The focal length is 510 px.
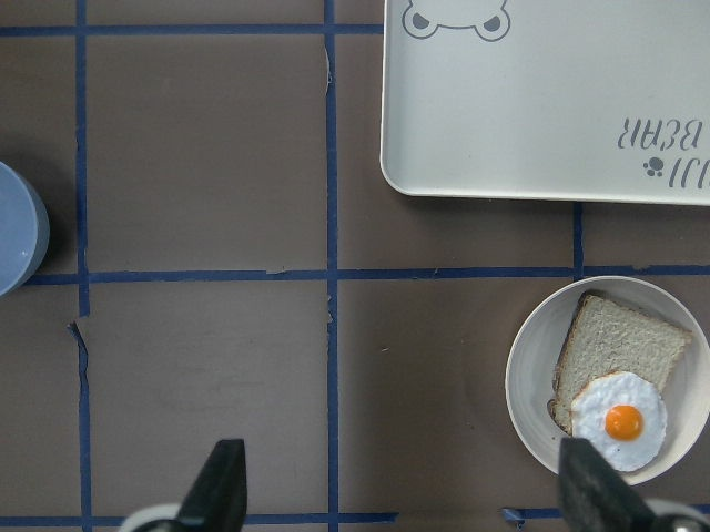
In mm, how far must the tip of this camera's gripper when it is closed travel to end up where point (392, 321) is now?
340

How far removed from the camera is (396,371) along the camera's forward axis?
500mm

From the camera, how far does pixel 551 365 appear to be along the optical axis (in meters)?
0.50

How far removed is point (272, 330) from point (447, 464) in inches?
8.50

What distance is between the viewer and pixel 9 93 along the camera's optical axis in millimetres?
492

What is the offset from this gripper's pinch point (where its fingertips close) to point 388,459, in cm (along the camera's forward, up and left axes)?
(34.1, -13.2, -1.6)

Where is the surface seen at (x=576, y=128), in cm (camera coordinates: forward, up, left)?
(49.9, 13.4, -21.1)

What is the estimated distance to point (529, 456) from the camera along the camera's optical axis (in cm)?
50.2

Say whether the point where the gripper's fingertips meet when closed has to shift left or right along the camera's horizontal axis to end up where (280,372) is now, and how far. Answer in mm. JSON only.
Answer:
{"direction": "left", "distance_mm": 89}

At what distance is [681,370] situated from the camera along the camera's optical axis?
0.49 meters

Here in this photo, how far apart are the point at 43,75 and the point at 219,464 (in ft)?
1.67

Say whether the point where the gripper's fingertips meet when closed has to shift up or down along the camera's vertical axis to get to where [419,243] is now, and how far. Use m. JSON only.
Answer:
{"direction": "up", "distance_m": 0.080}

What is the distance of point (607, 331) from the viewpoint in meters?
0.48

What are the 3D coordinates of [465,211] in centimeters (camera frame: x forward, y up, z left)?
(50.0, 5.3, -10.3)

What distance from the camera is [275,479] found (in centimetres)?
50.0

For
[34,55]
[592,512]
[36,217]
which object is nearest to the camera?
[592,512]

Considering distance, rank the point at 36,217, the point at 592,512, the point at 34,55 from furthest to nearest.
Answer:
the point at 34,55, the point at 36,217, the point at 592,512

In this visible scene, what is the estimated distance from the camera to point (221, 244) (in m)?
0.50

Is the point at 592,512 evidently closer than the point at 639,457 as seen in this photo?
Yes

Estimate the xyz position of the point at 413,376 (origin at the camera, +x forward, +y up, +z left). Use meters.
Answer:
(0.501, -0.109, -0.052)

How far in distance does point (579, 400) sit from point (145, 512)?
16.91 inches

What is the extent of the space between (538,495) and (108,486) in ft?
1.38

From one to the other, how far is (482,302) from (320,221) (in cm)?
17.6

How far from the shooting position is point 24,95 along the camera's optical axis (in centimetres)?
49.2

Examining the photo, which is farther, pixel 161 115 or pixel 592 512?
pixel 161 115

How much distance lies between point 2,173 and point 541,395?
21.43 inches
